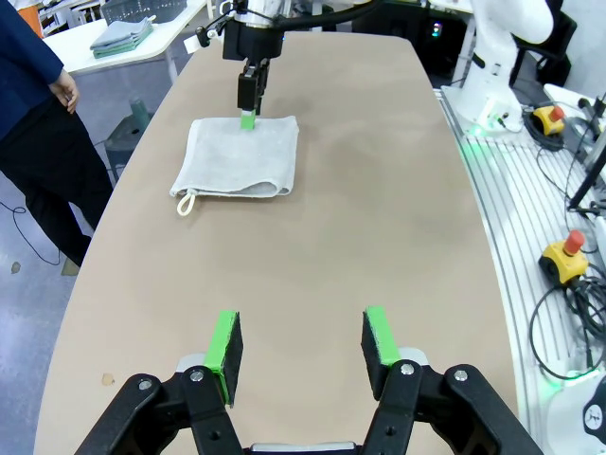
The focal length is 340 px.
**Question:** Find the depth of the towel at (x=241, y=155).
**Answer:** 560 mm.

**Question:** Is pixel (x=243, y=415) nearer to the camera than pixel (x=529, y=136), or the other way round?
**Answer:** Pixel (x=243, y=415).

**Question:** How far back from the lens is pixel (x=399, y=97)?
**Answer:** 665 mm.

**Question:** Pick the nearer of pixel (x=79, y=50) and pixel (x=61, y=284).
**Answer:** Pixel (x=79, y=50).

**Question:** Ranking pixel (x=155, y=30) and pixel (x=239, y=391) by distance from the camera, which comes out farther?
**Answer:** Pixel (x=155, y=30).

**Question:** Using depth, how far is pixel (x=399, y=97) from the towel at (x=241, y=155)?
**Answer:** 358 mm.

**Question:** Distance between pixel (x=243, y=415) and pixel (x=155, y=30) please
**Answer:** 1204 mm.

